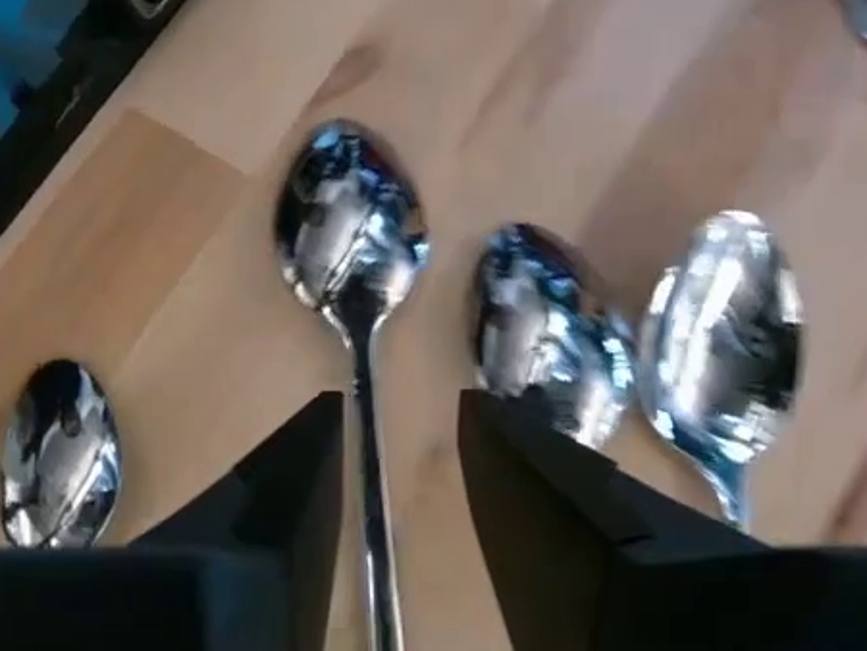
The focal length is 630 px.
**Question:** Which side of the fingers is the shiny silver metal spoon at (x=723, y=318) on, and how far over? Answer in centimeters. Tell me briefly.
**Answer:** My estimate is 8.7 cm right.

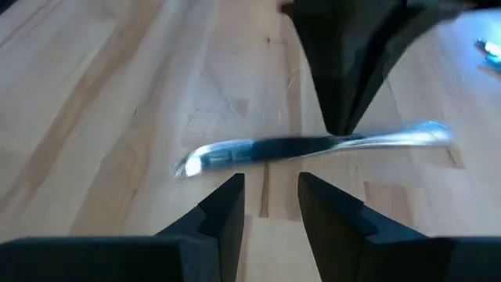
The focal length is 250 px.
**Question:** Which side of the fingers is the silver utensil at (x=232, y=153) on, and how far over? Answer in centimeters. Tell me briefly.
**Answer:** My estimate is 2.4 cm left.

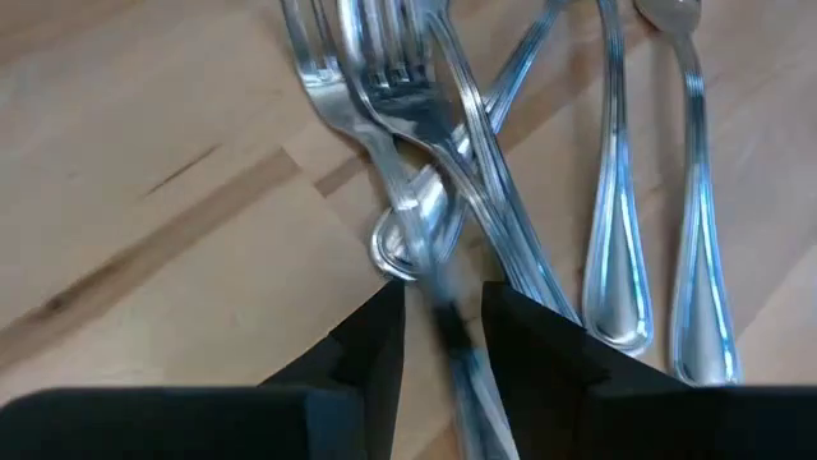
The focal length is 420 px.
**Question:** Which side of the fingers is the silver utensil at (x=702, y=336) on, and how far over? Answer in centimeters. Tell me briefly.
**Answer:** My estimate is 7.5 cm right.

